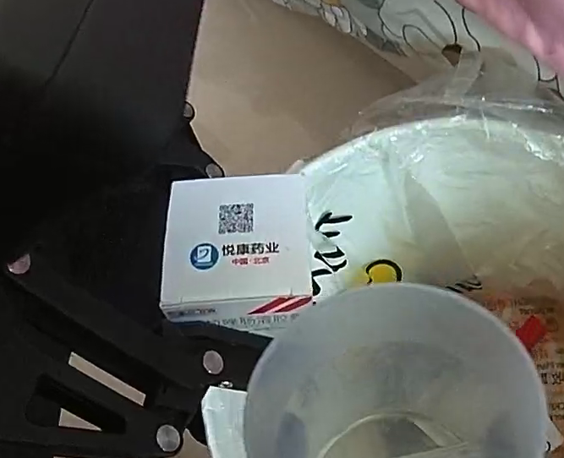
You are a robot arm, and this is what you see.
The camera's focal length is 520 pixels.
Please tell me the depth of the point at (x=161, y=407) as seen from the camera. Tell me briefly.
Around 5.2 inches.
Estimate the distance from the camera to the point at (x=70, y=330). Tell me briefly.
The depth is 5.0 inches.
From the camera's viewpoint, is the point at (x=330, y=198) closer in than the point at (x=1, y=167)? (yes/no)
No.
